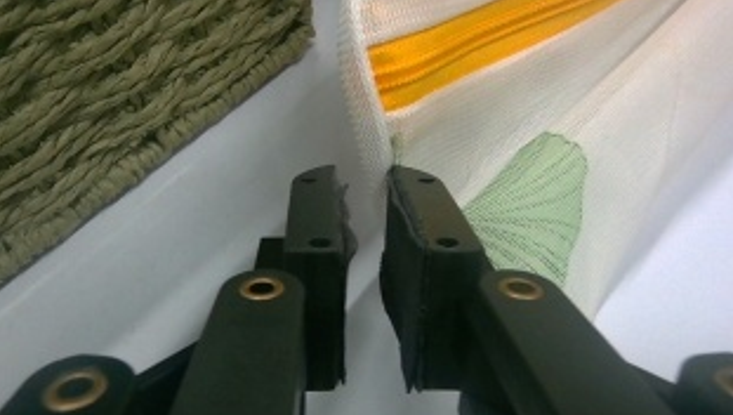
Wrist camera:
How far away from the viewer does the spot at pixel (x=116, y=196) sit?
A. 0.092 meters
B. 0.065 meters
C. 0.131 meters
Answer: C
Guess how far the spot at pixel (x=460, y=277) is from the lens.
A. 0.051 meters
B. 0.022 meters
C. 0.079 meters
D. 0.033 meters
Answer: C
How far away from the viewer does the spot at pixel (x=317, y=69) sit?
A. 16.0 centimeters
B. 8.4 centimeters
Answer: A
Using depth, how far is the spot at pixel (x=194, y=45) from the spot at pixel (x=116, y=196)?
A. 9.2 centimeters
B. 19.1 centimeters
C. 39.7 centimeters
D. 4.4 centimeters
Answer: D
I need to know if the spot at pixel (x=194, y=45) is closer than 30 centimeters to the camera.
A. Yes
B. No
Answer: A
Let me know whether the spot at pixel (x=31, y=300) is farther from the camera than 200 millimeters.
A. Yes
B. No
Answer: B
